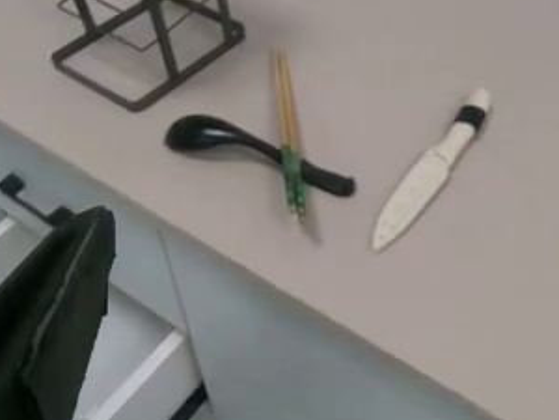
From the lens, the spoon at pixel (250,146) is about 512 millimetres away.
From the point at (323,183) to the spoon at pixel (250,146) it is 68 millimetres.
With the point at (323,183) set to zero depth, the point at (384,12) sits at 196 millimetres.
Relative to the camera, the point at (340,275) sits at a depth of 453 millimetres.
